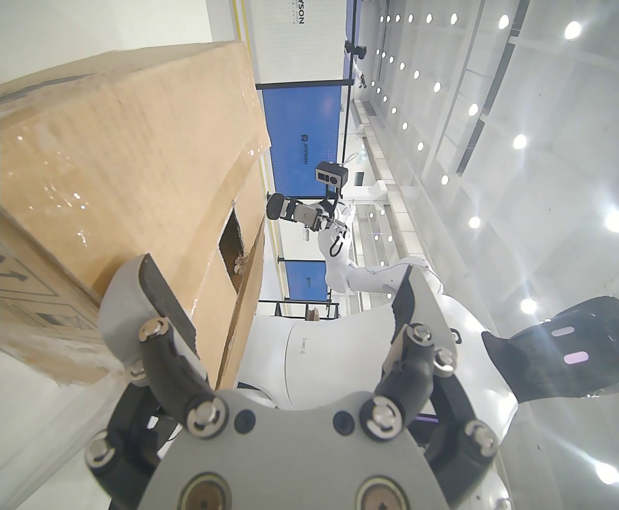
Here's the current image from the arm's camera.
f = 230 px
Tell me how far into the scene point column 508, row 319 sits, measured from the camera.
138.6 inches.
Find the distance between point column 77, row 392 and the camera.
8.7 inches.
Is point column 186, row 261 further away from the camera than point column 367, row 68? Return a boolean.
False
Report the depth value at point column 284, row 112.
108.3 inches.
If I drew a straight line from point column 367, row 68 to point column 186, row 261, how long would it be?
321.4 inches.
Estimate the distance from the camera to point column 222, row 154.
7.7 inches.
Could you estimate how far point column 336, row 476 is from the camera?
1.8 inches.
